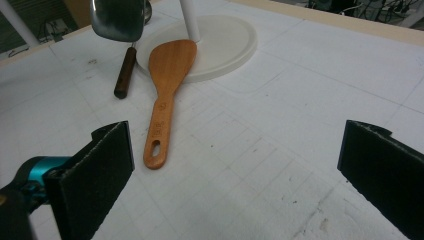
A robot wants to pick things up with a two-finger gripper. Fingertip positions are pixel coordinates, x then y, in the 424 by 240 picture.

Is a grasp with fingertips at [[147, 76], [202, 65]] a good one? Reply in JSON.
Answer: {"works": true}

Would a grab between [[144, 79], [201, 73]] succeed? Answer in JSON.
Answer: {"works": true}

